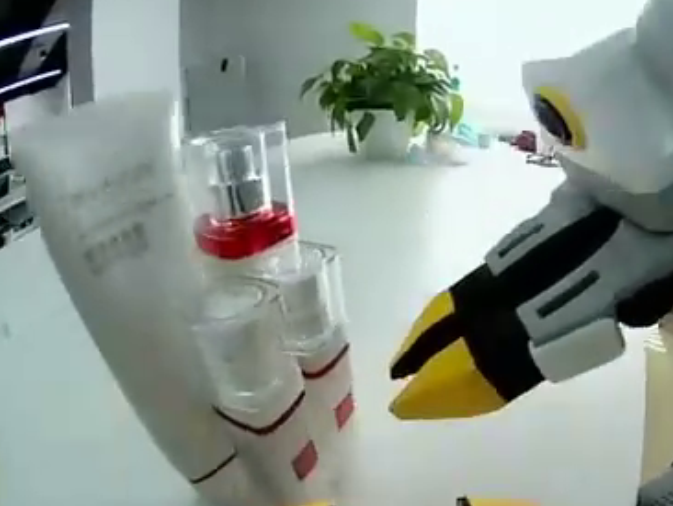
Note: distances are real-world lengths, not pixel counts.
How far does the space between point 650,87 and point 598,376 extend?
21.9 centimetres

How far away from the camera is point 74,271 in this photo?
3.96 inches

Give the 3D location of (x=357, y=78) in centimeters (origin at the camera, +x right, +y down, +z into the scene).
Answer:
(3.6, -43.0, 88.3)

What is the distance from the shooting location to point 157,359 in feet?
0.408

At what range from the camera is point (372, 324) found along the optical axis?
0.304 meters

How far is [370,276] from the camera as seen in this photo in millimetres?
378

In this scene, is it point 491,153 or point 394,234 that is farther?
point 491,153

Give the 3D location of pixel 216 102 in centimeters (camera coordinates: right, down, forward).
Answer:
(-115.2, -143.1, 333.2)

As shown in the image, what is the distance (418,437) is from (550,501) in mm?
84

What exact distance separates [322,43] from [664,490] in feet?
9.860

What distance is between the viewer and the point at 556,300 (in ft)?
0.395

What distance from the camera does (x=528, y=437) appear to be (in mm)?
185

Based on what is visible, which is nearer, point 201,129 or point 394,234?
point 394,234

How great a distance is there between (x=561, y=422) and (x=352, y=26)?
1.030 meters

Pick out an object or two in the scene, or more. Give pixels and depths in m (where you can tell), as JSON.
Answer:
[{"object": "potted plant", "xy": [390, 83], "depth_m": 0.848}, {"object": "tall white tube", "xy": [109, 247], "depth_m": 0.107}, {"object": "white table", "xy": [26, 359]}]

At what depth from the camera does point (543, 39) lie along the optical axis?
5.960ft

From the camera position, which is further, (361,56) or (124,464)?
(361,56)

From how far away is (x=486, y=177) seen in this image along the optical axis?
77.2 cm
